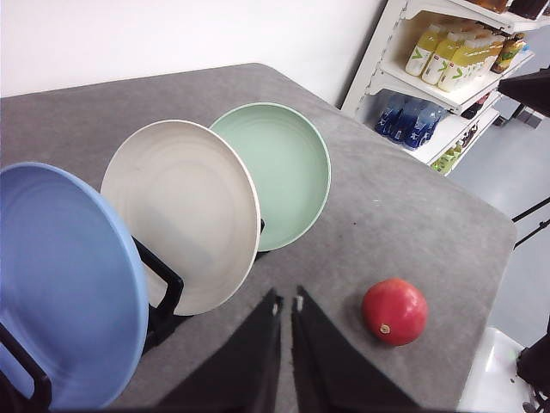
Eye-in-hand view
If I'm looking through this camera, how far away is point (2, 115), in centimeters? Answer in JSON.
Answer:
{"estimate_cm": 60.1}
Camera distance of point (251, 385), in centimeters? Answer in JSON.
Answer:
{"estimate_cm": 7.5}
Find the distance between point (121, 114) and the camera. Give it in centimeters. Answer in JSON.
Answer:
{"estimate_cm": 70.5}
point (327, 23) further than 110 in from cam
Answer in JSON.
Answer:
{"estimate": false}
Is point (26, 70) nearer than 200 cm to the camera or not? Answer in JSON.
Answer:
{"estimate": true}
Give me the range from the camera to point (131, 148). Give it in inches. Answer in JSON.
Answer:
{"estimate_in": 17.2}
